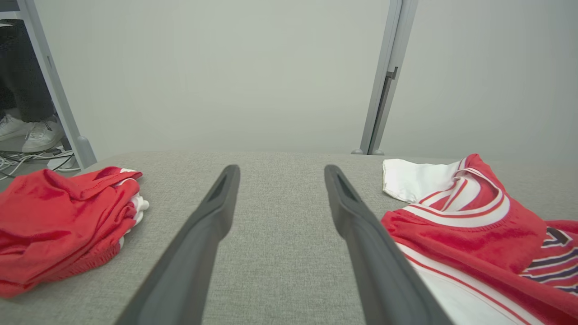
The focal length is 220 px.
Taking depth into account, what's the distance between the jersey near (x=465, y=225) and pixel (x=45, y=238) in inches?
15.4

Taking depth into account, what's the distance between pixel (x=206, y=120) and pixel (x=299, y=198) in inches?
20.3

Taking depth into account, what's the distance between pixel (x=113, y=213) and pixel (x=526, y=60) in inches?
38.1

